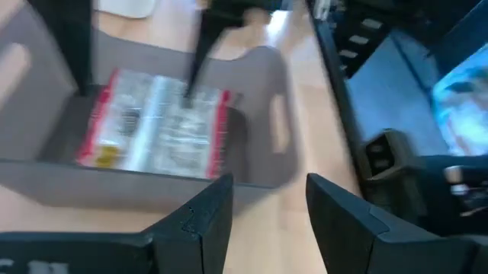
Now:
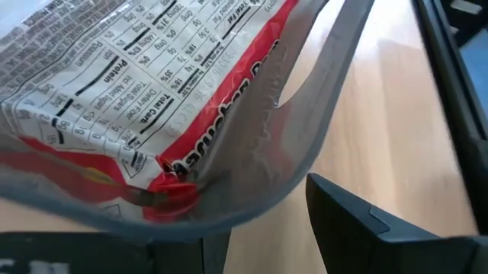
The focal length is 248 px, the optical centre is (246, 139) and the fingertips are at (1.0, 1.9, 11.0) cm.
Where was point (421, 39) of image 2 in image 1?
[327, 78]
